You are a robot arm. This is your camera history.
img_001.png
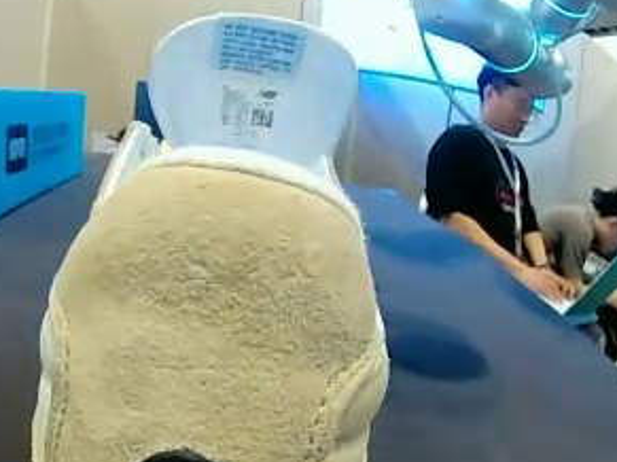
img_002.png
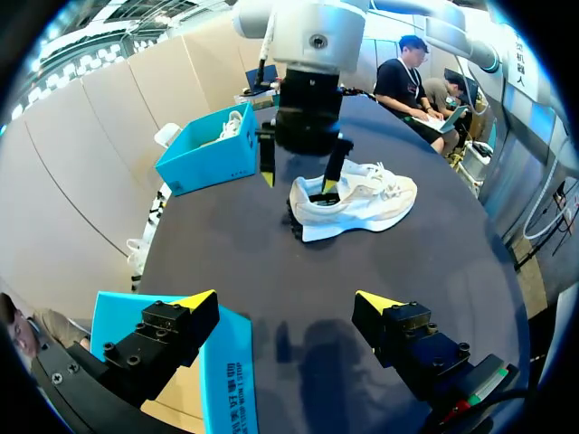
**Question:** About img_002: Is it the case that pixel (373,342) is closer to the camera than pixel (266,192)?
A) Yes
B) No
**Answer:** A) Yes

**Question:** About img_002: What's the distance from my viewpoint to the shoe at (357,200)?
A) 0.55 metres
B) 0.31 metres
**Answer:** B) 0.31 metres

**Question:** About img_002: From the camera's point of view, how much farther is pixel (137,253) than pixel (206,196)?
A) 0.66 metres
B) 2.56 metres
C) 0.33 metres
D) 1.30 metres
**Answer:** A) 0.66 metres

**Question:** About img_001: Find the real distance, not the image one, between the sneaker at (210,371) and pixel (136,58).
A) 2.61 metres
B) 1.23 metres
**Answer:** A) 2.61 metres

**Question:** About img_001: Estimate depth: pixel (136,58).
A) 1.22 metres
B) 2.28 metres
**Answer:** B) 2.28 metres

